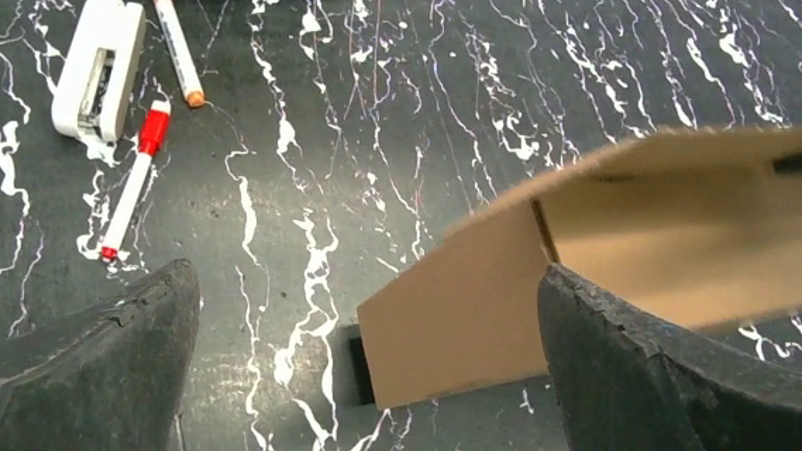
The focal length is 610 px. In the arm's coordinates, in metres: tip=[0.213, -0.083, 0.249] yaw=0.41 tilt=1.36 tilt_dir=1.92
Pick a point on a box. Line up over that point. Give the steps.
Box: pixel (725, 241)
Spot straight below the gripper: (258, 406)
Gap right in the picture ≈ 0.156 m
Gap up in the picture ≈ 0.041 m
Picture right, in the arm's axes = (cos(yaw), sin(yaw)) = (cos(0.41), sin(0.41)) = (0.917, 0.399)
Picture up, in the arm's axes = (-sin(yaw), cos(yaw)) = (-0.399, 0.917)
Move = gap right · picture right + gap up · picture up = 0.156 · (0.917, 0.399) + 0.041 · (-0.399, 0.917) = (0.127, 0.100) m
Target = tip + move = (0.213, -0.083) + (0.127, 0.100) = (0.340, 0.017) m
Distance to move = √(0.127² + 0.100²) = 0.162 m
Lined up before moving (within 0.02 m)? 0.162 ≥ 0.02, so no
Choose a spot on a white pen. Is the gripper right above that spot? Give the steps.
White pen: pixel (169, 20)
Spot straight below the gripper: (258, 406)
Gap right in the picture ≈ -0.090 m
Gap up in the picture ≈ 0.263 m
Picture right, in the arm's axes = (cos(yaw), sin(yaw)) = (cos(0.41), sin(0.41)) = (0.917, 0.399)
Picture up, in the arm's axes = (-sin(yaw), cos(yaw)) = (-0.399, 0.917)
Move = gap right · picture right + gap up · picture up = -0.090 · (0.917, 0.399) + 0.263 · (-0.399, 0.917) = (-0.187, 0.205) m
Target = tip + move = (0.213, -0.083) + (-0.187, 0.205) = (0.026, 0.122) m
Distance to move = √((-0.187)² + 0.205²) = 0.277 m
Lined up (within 0.02 m)? 0.277 ≥ 0.02, so no
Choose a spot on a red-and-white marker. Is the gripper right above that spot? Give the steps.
Red-and-white marker: pixel (152, 131)
Spot straight below the gripper: (258, 406)
Gap right in the picture ≈ -0.085 m
Gap up in the picture ≈ 0.166 m
Picture right, in the arm's axes = (cos(yaw), sin(yaw)) = (cos(0.41), sin(0.41)) = (0.917, 0.399)
Picture up, in the arm's axes = (-sin(yaw), cos(yaw)) = (-0.399, 0.917)
Move = gap right · picture right + gap up · picture up = -0.085 · (0.917, 0.399) + 0.166 · (-0.399, 0.917) = (-0.144, 0.118) m
Target = tip + move = (0.213, -0.083) + (-0.144, 0.118) = (0.069, 0.035) m
Distance to move = √((-0.144)² + 0.118²) = 0.186 m
Lined up (within 0.02 m)? 0.186 ≥ 0.02, so no
